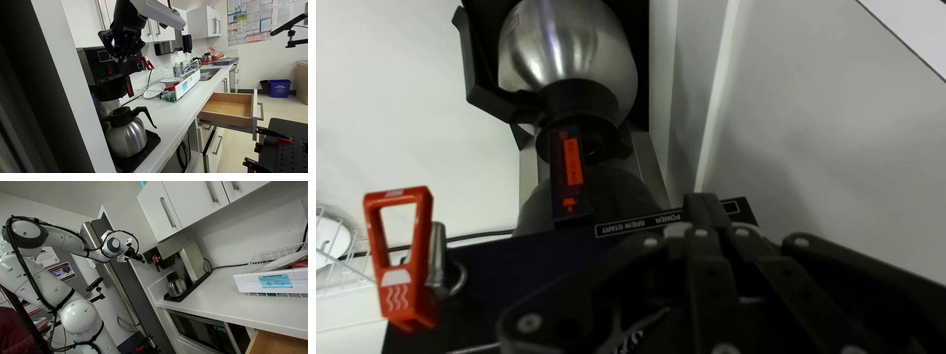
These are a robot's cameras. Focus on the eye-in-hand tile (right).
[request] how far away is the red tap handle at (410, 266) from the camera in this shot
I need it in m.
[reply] 0.156 m
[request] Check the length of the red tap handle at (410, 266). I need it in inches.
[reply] 2.6 in
